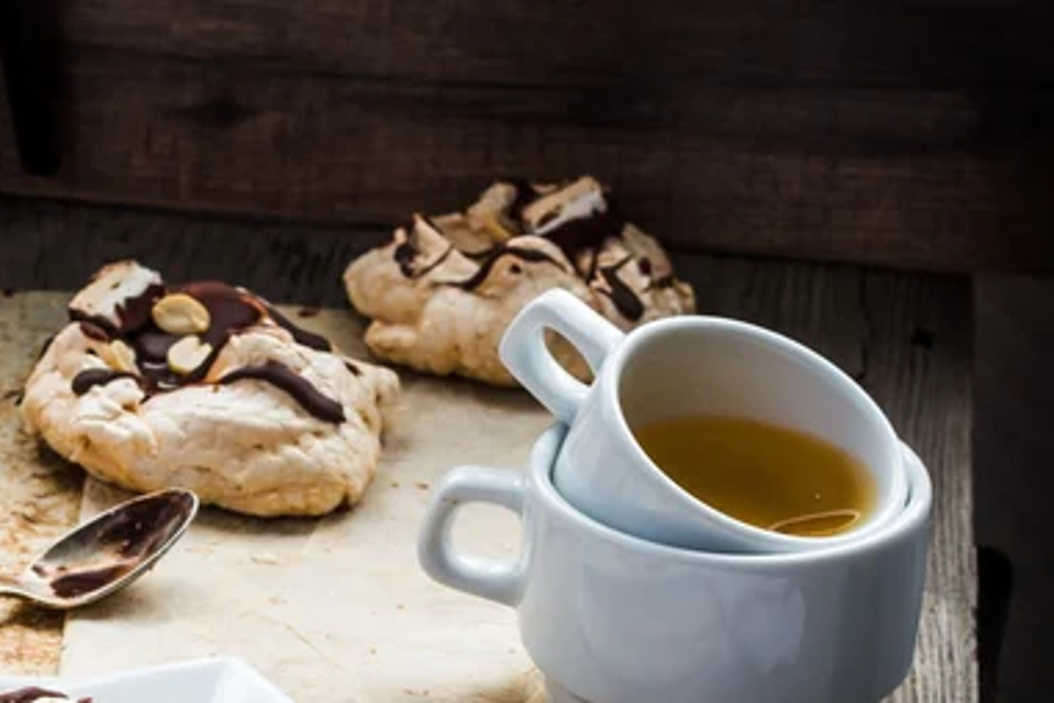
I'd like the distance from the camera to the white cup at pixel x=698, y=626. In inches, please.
About 28.4 inches
